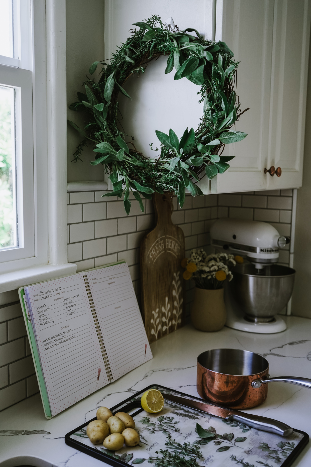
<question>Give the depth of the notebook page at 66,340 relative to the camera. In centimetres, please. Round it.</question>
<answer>~129 centimetres</answer>
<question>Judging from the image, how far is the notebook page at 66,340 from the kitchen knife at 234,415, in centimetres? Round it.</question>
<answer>~36 centimetres</answer>
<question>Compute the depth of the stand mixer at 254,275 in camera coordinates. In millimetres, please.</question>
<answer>~1674 millimetres</answer>
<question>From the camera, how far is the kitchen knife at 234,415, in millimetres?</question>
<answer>~1209 millimetres</answer>
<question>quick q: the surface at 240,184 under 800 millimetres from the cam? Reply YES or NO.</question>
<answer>NO</answer>
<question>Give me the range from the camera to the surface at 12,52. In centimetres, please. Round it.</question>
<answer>~127 centimetres</answer>
